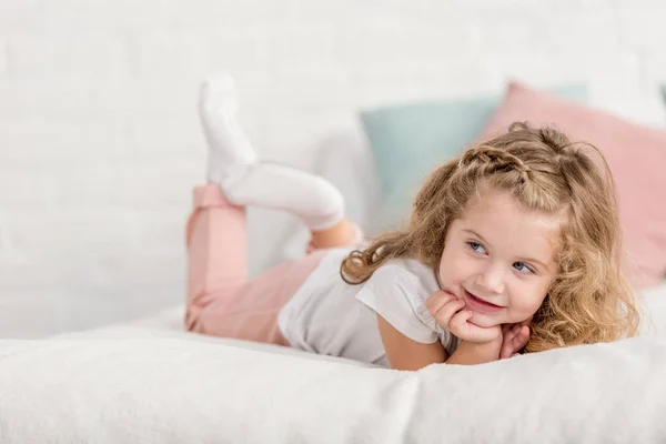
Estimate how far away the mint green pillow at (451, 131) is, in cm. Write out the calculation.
Opposite edges: (365, 134), (586, 97)
Actual size ≈ 35.6 cm
Apparent size = sqrt((586 - 365)^2 + (134 - 97)^2) = 224 px
Focal length ≈ 1480 px
Depth = focal length * actual size / apparent size = 1480 * 35.6 / 224 = 235.2 cm
